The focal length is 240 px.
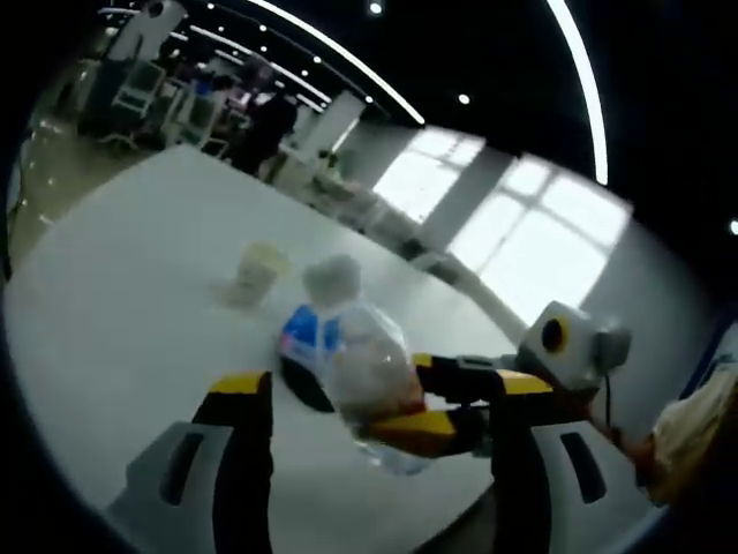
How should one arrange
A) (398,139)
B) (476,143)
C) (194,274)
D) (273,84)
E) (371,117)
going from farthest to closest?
(371,117) → (398,139) → (476,143) → (273,84) → (194,274)

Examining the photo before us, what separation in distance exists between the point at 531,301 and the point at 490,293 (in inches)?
18.76

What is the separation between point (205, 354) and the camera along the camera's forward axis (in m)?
0.220

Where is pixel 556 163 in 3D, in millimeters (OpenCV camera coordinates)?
(2183, -1319, 2217)

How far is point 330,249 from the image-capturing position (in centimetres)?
80.0

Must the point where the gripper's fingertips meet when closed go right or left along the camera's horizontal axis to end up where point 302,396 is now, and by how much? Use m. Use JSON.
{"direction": "left", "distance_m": 0.095}

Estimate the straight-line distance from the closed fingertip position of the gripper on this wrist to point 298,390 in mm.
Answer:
208

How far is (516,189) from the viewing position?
2568mm

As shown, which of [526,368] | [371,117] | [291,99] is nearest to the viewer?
[526,368]

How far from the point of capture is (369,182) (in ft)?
15.718

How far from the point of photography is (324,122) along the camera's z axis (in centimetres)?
465.0

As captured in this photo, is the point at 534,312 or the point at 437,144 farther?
the point at 437,144

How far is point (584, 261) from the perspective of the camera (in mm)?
1791

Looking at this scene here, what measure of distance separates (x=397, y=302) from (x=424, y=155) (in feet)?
12.630

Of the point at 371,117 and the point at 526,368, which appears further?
the point at 371,117

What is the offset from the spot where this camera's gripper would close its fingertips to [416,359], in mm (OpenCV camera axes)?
(31, 18, 53)

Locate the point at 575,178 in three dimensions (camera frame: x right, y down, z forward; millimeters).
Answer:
(2282, -1067, 2002)

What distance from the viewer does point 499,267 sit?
2.484 meters

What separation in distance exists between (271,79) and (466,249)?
3.318 meters

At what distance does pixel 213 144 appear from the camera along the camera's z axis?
169.9 centimetres

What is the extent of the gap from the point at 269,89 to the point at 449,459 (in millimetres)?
3608

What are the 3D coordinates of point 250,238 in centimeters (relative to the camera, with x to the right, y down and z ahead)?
(-29.6, -7.4, 50.7)

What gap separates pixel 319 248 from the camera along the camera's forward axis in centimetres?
74.7

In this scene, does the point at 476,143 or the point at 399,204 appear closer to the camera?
the point at 476,143

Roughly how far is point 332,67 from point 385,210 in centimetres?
369.0

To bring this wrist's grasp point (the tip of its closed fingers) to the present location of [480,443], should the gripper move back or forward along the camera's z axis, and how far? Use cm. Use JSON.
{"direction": "back", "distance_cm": 1.8}

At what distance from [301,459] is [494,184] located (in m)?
3.341
